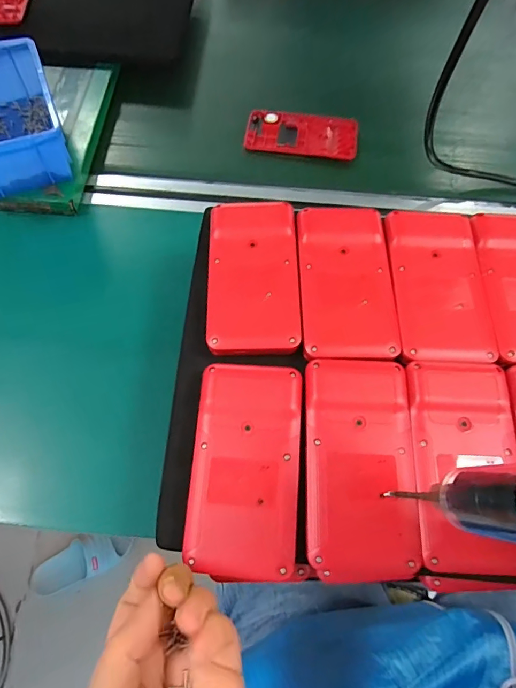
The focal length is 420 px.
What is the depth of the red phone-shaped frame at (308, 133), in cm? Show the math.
Endpoints: (245, 130), (357, 141)
Real size ≈ 12.3 cm
Size in pixels = √((357 − 245)² + (141 − 130)²) = 113 px
Depth = focal length × real size ÷ size in pixels = 420 × 12.3 ÷ 113 = 45.7 cm
